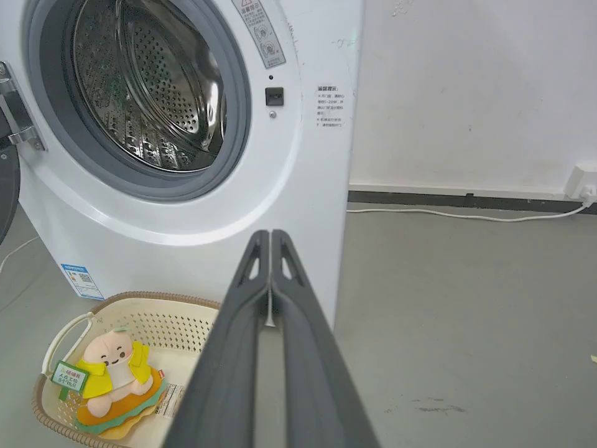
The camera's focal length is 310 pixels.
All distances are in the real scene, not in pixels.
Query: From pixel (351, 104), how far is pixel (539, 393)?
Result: 60.1 cm
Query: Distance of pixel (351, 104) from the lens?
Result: 35.1 cm
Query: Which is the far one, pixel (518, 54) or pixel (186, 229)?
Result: pixel (518, 54)
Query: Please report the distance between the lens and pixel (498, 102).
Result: 82.3 cm
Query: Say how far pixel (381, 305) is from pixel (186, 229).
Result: 46.6 cm
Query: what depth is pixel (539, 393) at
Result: 56.3 cm
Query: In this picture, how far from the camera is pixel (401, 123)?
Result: 88.4 cm
